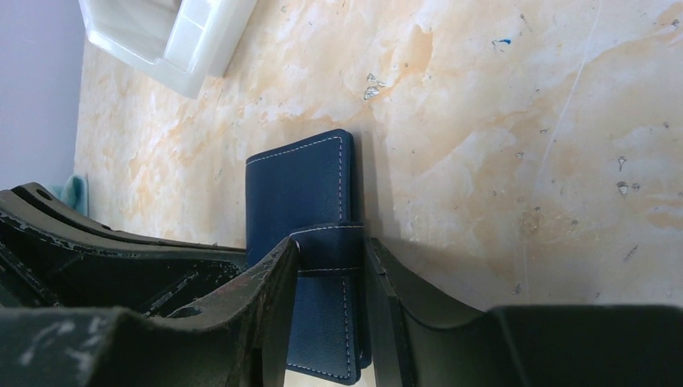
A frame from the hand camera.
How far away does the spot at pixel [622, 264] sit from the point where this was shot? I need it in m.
0.095m.
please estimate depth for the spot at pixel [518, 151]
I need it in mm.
115mm.
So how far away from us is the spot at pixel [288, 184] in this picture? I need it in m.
0.168m.
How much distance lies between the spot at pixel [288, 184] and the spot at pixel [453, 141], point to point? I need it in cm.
7.9cm.
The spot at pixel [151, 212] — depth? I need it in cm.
33.5cm.
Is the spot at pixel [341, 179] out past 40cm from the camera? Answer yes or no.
No.
